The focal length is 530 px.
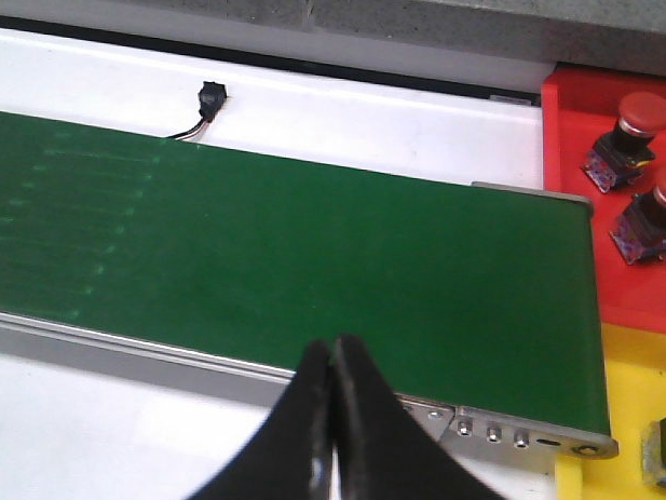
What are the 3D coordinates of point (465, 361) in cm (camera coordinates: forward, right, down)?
(28.7, 7.2, 6.0)

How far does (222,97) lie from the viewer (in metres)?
0.490

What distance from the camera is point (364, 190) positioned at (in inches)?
13.84

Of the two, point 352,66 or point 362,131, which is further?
point 352,66

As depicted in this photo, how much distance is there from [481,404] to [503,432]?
0.70 inches

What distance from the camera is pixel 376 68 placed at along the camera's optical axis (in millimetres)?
512

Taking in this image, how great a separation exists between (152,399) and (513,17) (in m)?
0.393

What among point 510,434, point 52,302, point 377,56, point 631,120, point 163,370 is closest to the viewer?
point 510,434

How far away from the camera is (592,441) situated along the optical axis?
0.867 feet

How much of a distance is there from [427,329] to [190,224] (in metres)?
0.161

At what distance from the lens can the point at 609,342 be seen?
0.346 meters

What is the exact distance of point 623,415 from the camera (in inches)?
13.22

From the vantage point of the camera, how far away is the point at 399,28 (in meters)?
0.454

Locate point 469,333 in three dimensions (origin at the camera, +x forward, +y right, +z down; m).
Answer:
(0.296, 0.076, 0.046)

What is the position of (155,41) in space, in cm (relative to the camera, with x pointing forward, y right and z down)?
(54.3, -18.2, -21.4)

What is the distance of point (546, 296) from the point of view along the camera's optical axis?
0.309 meters

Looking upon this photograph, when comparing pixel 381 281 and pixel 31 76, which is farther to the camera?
pixel 31 76

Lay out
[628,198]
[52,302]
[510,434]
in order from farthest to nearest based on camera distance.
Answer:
[628,198] → [52,302] → [510,434]

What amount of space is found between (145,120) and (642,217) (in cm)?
41.4

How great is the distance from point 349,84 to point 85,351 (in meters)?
0.330

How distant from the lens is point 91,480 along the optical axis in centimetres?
31.9

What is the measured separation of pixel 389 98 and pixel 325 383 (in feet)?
1.455

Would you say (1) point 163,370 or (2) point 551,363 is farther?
(1) point 163,370
